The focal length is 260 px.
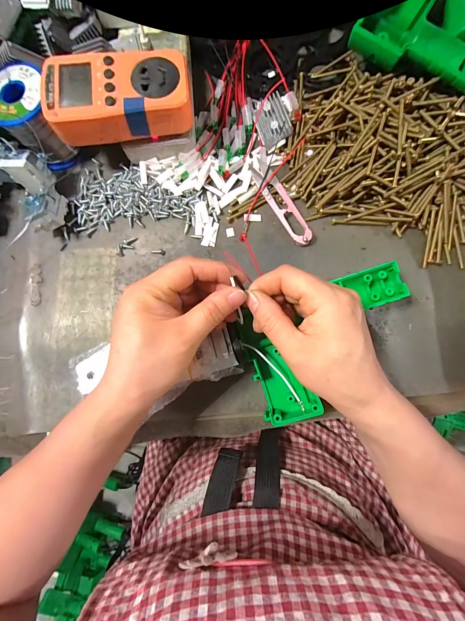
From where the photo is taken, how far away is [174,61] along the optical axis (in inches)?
9.12

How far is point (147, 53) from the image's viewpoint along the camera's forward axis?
0.23m

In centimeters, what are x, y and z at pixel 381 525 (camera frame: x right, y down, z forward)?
(16.1, 23.3, 28.7)

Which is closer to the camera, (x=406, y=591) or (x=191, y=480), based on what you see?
(x=406, y=591)

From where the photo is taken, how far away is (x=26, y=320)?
0.876 ft

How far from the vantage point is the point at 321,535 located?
0.23 meters

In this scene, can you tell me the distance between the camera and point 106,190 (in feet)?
0.94

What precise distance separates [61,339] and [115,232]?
4.89 inches

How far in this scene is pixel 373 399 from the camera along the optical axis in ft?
0.55

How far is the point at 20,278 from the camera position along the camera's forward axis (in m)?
0.28

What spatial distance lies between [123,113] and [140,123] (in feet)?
0.05

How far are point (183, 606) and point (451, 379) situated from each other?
269 millimetres

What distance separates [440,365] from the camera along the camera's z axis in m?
0.25

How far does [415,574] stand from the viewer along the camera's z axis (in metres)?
0.17

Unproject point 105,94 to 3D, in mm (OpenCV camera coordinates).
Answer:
(-108, -184, 226)

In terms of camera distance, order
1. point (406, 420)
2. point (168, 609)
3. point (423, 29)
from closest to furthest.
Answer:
point (168, 609), point (406, 420), point (423, 29)

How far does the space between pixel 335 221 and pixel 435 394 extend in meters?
0.19

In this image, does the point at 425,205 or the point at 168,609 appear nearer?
the point at 168,609

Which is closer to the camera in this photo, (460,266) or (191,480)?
(460,266)

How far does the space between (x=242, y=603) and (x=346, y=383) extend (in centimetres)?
13.3

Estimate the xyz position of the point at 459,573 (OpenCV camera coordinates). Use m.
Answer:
(0.168, 0.194, 0.196)

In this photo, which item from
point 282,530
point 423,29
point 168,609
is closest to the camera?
point 168,609

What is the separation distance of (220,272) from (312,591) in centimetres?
19.7
